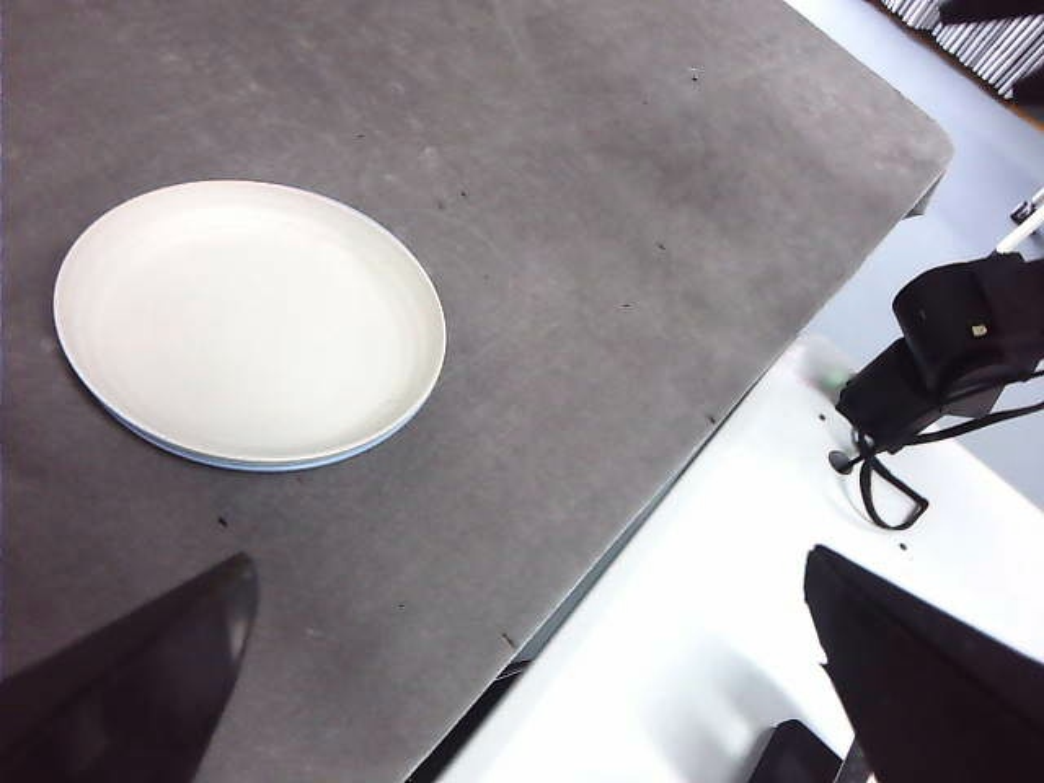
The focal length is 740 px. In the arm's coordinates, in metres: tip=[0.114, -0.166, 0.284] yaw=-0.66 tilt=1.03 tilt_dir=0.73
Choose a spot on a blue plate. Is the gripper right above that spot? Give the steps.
Blue plate: at (260, 462)
Where the gripper would land: below the image
Offset right in the image ≈ -0.075 m
Offset up in the image ≈ 0.151 m
Image right, in the arm's axes = (cos(yaw), sin(yaw)) = (cos(-0.66), sin(-0.66)) = (0.790, -0.613)
Image up, in the arm's axes = (-sin(yaw), cos(yaw)) = (0.613, 0.790)
Move = offset right × image right + offset up × image up = -0.075 × (0.790, -0.613) + 0.151 × (0.613, 0.790) = (0.033, 0.165) m
New position = tip + move = (0.114, -0.166) + (0.033, 0.165) = (0.147, -0.001) m
Distance to move = √(0.033² + 0.165²) = 0.168 m
Lined up (within 0.02 m)? 0.168 ≥ 0.02, so no
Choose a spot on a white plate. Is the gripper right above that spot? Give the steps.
White plate: at (245, 320)
Where the gripper would land: below the image
Offset right in the image ≈ -0.103 m
Offset up in the image ≈ 0.248 m
Image right, in the arm's axes = (cos(yaw), sin(yaw)) = (cos(-0.66), sin(-0.66)) = (0.790, -0.613)
Image up, in the arm's axes = (-sin(yaw), cos(yaw)) = (0.613, 0.790)
Move = offset right × image right + offset up × image up = -0.103 × (0.790, -0.613) + 0.248 × (0.613, 0.790) = (0.071, 0.259) m
New position = tip + move = (0.114, -0.166) + (0.071, 0.259) = (0.185, 0.093) m
Distance to move = √(0.071² + 0.259²) = 0.269 m
Lined up (within 0.02 m)? 0.269 ≥ 0.02, so no
